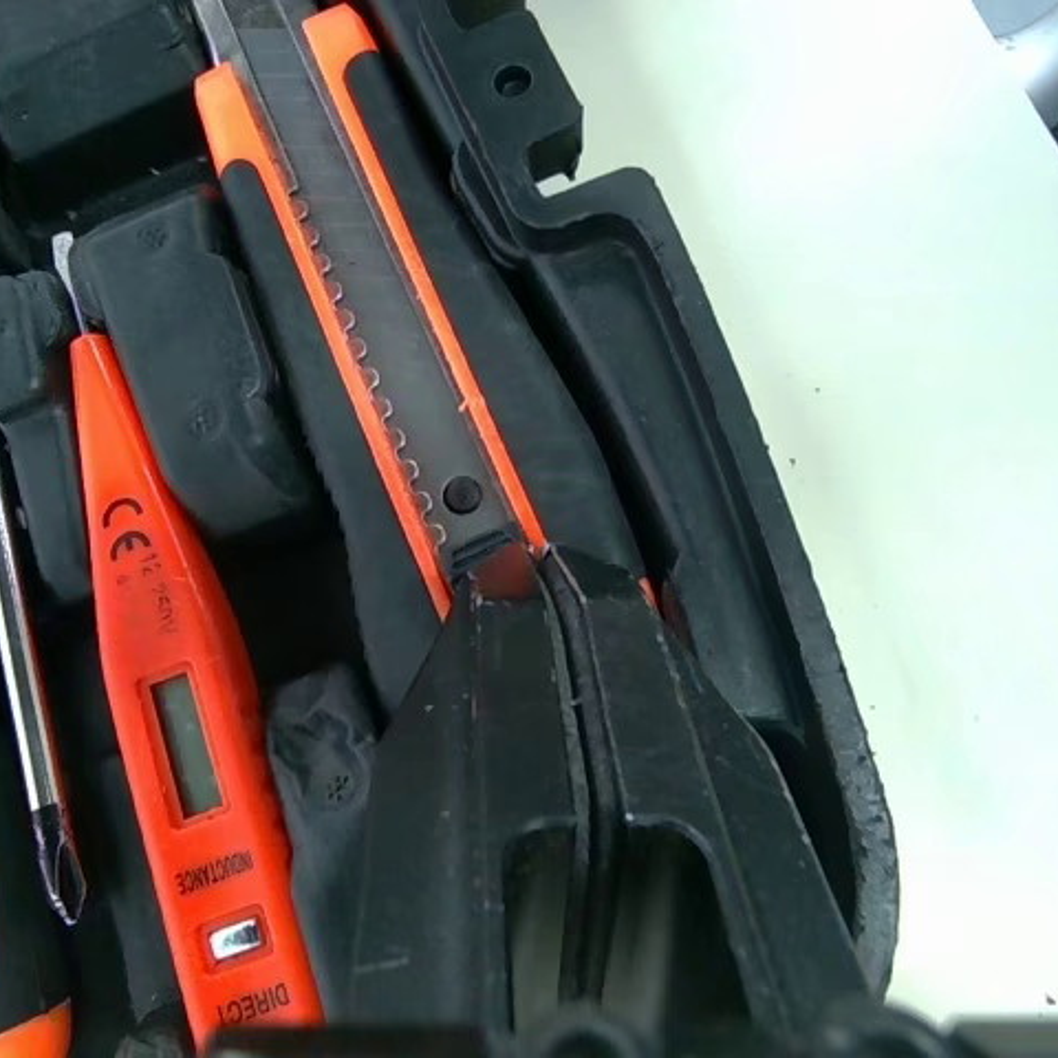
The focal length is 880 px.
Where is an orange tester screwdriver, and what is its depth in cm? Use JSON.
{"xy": [184, 693], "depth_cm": 11.1}
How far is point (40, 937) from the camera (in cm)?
11.0
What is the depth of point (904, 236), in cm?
13.1
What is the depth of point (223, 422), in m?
0.11
